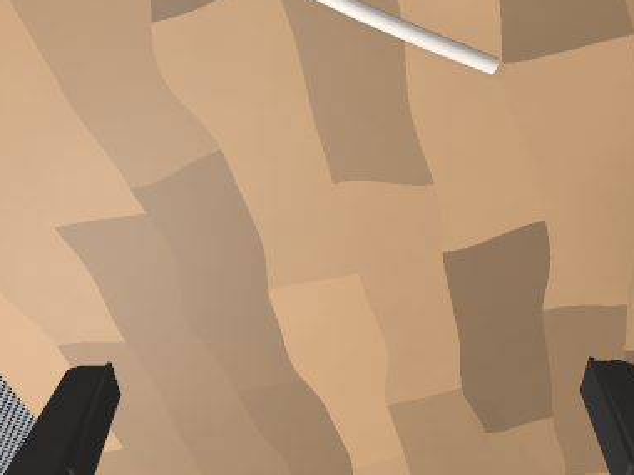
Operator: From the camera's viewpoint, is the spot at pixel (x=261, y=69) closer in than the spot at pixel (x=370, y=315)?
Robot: yes
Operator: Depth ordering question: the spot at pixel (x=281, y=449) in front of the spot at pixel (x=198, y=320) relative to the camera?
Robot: no
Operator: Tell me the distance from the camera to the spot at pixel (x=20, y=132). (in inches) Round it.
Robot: It's about 11 in away.
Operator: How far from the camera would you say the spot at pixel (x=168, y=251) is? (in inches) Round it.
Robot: Somewhere near 12 in.
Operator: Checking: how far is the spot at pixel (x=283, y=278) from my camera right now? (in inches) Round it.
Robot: Depth: 13 in.
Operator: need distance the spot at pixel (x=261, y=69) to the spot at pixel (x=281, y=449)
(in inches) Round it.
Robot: ~9 in
